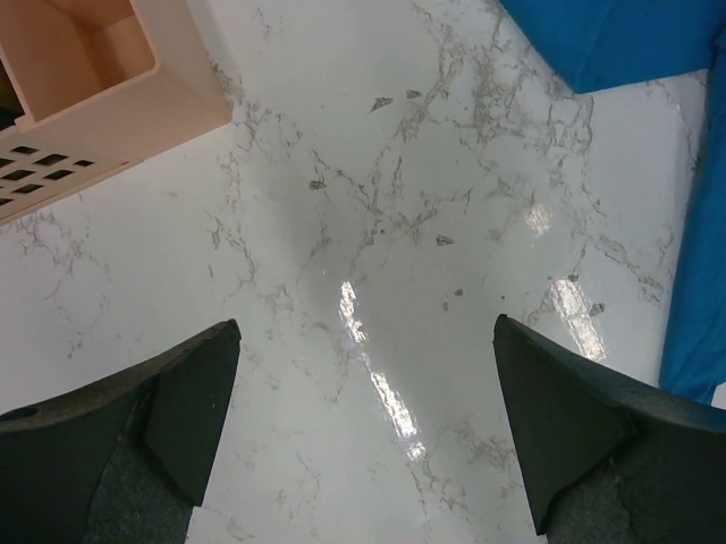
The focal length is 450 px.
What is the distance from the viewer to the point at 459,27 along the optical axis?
0.262m

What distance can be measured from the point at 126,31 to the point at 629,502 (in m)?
0.331

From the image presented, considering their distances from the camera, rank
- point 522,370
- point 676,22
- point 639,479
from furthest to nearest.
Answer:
point 676,22
point 522,370
point 639,479

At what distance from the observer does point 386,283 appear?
0.279 m

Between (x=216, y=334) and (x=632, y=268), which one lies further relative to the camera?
(x=632, y=268)

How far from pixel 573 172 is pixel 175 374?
0.251 meters

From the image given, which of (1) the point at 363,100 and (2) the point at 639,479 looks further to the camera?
(1) the point at 363,100

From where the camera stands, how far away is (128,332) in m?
0.290

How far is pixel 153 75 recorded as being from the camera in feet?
0.618

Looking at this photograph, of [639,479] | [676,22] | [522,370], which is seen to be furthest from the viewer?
[676,22]

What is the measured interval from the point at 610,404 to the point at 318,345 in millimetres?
222

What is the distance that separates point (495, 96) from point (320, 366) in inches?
7.81

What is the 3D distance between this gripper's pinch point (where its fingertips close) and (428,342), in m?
0.140

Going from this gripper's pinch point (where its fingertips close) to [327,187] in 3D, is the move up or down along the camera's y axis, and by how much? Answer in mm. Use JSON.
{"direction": "up", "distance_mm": 72}

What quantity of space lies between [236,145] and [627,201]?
9.52 inches

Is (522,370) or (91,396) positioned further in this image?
(522,370)

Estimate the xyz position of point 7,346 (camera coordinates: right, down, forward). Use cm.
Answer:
(-24.3, 4.9, 29.5)

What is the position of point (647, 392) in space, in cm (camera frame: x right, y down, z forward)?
(5.3, 2.3, 8.4)

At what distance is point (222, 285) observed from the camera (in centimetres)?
28.4

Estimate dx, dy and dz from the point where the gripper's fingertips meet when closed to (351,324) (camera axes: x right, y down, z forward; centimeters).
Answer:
(-1.0, 1.4, 13.4)

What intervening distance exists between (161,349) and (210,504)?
0.111m

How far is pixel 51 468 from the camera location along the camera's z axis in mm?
62

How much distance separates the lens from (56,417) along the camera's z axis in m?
0.070

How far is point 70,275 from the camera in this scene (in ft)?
0.945

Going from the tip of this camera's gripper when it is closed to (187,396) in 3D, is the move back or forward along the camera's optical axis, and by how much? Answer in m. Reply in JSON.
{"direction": "back", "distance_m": 0.043}

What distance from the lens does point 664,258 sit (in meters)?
0.270

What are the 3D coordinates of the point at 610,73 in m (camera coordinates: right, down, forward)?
(0.141, -0.117, 0.257)
